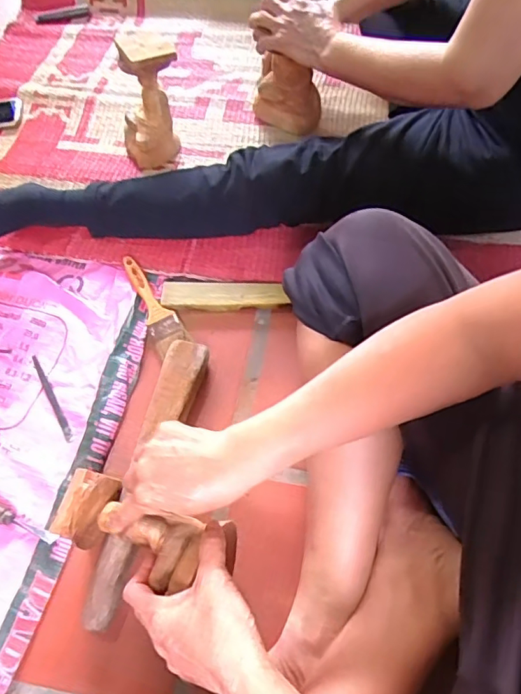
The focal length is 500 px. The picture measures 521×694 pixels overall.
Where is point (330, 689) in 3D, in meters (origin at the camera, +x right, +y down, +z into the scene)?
(0.057, 0.277, 0.409)

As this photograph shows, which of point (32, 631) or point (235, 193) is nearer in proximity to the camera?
point (32, 631)

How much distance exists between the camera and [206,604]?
0.40 meters

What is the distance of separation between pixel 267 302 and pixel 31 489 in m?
0.38

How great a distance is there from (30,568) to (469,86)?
2.399ft

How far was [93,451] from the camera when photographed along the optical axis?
2.004ft

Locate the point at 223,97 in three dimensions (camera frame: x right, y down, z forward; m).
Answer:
(-0.069, -0.459, 0.929)

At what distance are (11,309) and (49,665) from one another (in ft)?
1.47

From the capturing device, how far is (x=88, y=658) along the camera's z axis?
0.52m

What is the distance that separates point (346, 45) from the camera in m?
0.67

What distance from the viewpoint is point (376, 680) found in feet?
1.35

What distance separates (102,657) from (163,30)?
111.9 cm

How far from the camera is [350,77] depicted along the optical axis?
0.69 m

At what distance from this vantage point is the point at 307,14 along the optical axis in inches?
27.36

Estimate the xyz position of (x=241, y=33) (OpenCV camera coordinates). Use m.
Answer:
(-0.039, -0.631, 1.016)

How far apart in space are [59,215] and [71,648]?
1.814ft

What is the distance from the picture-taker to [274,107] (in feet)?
2.83

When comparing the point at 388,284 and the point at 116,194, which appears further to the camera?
the point at 116,194

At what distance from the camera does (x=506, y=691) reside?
34.0 centimetres

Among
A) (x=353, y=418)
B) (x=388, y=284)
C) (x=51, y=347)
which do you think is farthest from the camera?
(x=51, y=347)

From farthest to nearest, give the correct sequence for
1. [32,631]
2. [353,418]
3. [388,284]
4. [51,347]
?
[51,347] > [32,631] > [388,284] > [353,418]

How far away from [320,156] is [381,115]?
0.31m

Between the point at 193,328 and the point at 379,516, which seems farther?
the point at 193,328
